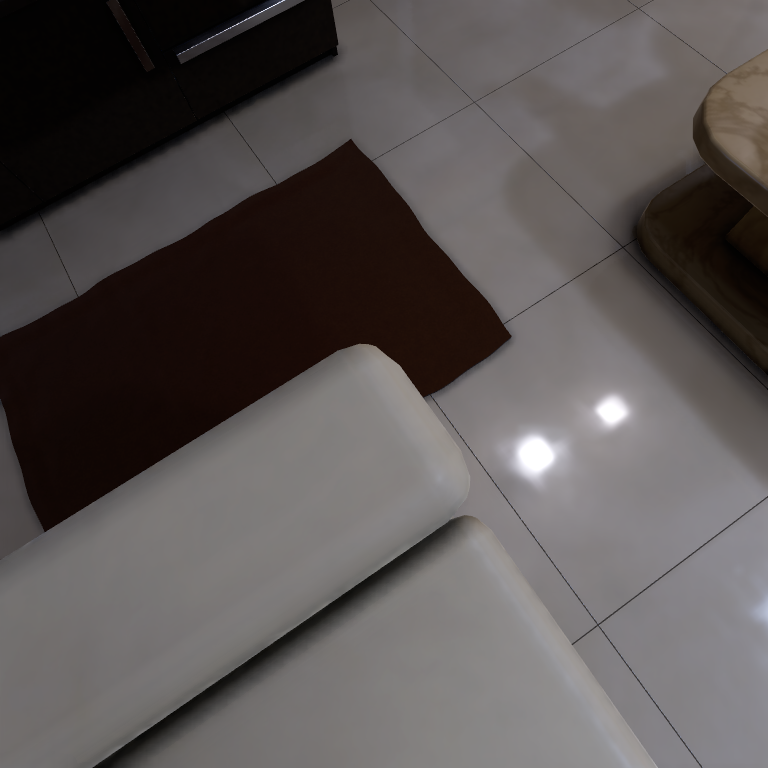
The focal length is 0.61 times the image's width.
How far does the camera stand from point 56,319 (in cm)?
122.7

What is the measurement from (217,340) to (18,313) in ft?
1.840

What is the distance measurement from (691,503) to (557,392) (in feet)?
1.111

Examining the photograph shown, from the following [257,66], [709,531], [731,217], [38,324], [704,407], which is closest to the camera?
[709,531]

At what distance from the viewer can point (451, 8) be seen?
1.505 meters

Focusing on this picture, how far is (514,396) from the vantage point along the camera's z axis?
3.519 ft

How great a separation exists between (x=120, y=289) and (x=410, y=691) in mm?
1169

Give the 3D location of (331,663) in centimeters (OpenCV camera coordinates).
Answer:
(-6.0, 31.7, 54.4)

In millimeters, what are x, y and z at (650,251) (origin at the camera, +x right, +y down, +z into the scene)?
(632, -314, 1136)

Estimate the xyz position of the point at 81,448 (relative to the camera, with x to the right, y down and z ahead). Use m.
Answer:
(-0.701, 0.149, 1.109)

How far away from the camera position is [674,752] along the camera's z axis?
2.746 feet

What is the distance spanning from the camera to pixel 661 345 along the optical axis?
1.084 metres

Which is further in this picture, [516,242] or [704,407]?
[516,242]

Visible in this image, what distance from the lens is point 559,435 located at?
3.398 ft

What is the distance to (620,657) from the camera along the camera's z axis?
2.922ft

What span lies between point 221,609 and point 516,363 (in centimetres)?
85.0

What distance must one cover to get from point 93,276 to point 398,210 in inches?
32.62

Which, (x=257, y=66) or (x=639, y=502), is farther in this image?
(x=257, y=66)

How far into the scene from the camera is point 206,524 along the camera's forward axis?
438 millimetres

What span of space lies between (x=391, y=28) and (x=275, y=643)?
1.702 meters

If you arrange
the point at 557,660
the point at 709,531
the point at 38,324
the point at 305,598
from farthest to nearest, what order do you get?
the point at 38,324, the point at 709,531, the point at 557,660, the point at 305,598

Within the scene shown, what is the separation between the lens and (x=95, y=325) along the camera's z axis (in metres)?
1.216

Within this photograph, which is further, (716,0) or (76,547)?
(716,0)
